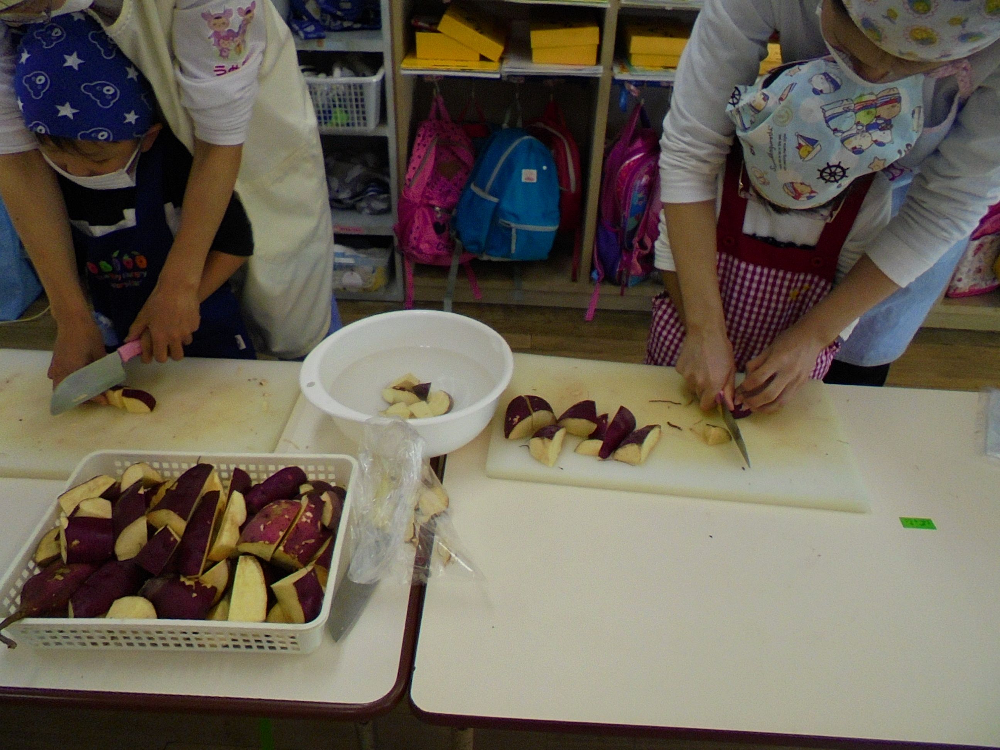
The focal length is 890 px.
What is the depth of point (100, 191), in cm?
120.5
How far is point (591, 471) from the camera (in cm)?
112.6
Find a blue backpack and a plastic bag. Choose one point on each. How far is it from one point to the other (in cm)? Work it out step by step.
Blue backpack: at (510, 199), depth: about 223.5 cm
Plastic bag: at (401, 511), depth: about 101.5 cm
Difference in the image plane: about 61.2 cm
Depth difference = 223.5 - 101.5 = 122.0 cm
Straight-line distance = sqrt(difference in the image plane^2 + depth difference^2) = sqrt(61.2^2 + 122.0^2) = 136.5 cm
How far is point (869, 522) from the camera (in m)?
1.094
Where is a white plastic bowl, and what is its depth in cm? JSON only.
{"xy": [419, 354], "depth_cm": 124.8}
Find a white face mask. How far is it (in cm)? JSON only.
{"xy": [103, 179], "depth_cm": 118.2}
